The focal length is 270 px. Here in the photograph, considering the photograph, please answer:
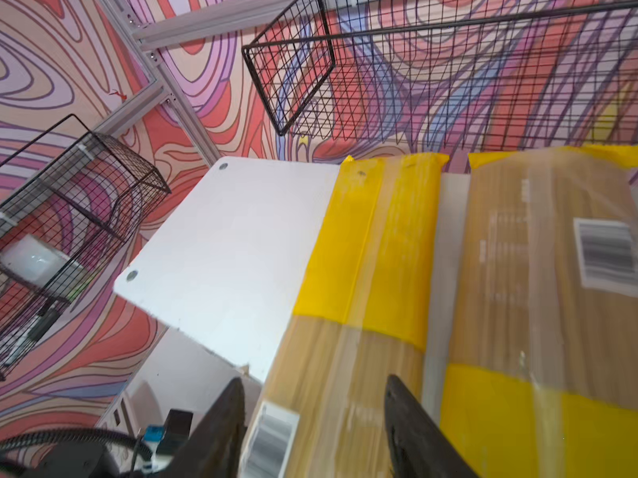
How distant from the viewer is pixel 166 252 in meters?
0.28

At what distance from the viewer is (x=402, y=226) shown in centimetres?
18.2

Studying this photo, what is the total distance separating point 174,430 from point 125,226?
46.0 cm

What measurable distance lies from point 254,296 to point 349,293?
0.09 meters

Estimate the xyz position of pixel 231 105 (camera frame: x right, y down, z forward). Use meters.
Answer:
(-0.190, -0.272, 0.573)

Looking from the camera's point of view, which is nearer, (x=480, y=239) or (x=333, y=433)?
(x=333, y=433)

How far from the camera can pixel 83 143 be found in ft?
1.54

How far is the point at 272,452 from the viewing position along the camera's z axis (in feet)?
0.42

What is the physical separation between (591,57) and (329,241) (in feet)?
1.13

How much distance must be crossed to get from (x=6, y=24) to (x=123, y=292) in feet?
1.56

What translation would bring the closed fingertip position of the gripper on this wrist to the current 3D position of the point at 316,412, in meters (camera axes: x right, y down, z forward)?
(0.003, 0.030, 0.039)

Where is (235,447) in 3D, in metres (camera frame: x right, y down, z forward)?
(-0.026, 0.060, 0.082)

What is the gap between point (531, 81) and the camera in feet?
1.06

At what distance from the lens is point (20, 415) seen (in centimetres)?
50.0

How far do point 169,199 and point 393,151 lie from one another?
0.54 metres

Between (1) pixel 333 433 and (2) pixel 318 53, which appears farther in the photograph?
(2) pixel 318 53

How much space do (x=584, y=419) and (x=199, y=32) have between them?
0.60 meters

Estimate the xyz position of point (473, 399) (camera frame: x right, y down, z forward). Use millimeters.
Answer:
(68, 67, 121)

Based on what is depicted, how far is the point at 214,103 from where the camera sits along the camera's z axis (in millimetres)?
592

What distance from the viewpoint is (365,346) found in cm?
14.5

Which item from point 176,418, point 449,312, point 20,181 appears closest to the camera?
point 449,312

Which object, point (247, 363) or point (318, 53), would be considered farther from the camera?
point (318, 53)

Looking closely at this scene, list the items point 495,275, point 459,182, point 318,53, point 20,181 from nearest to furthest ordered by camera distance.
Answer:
point 495,275
point 459,182
point 318,53
point 20,181

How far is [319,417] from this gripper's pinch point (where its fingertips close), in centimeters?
4.9

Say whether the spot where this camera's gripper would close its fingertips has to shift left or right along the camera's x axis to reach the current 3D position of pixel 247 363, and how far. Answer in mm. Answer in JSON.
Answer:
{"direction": "left", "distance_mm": 45}

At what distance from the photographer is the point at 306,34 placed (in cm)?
37.2

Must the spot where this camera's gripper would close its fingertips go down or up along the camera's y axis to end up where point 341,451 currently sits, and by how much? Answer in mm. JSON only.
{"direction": "down", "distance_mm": 40}
